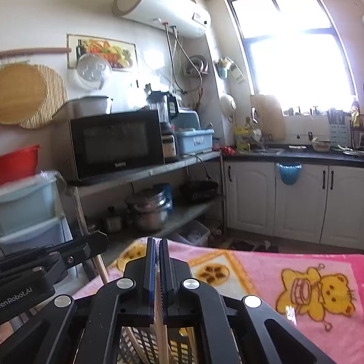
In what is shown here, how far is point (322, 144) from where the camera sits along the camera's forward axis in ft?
4.25

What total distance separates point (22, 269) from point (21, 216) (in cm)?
65.5

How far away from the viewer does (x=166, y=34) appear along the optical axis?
152.4 centimetres

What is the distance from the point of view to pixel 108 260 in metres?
0.80

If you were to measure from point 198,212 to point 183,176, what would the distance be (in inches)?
20.82

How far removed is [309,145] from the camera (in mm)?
1519

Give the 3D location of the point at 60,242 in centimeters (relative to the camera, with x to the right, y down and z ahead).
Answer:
(-49.1, 24.3, 67.3)

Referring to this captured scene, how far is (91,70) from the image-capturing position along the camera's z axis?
3.301ft

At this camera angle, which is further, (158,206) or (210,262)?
(158,206)

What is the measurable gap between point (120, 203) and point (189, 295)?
1.24 m

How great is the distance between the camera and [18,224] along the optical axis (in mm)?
527

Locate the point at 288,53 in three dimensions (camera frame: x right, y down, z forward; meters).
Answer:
(1.132, -1.316, 1.492)

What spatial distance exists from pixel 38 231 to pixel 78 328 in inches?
28.36

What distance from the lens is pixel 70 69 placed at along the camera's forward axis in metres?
0.93

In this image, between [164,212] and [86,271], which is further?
[164,212]

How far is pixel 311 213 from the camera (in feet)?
3.94

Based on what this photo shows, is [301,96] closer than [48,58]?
No
